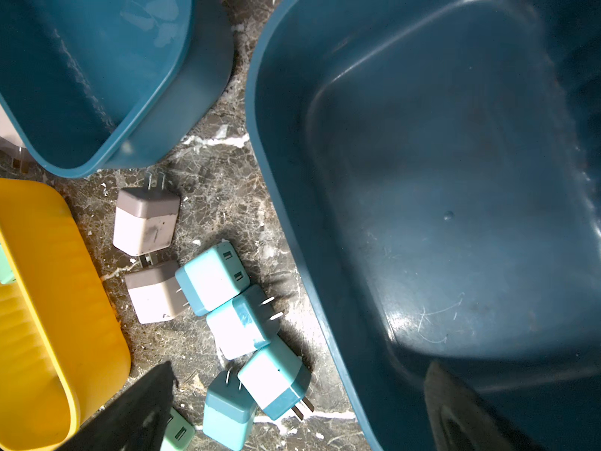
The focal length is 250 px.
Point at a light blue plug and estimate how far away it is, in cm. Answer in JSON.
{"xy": [212, 277], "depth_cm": 19.5}
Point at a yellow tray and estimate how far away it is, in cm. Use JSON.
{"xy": [32, 337], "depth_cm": 30.3}
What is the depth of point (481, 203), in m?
0.155
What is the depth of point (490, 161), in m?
0.150
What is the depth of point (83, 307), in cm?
23.9
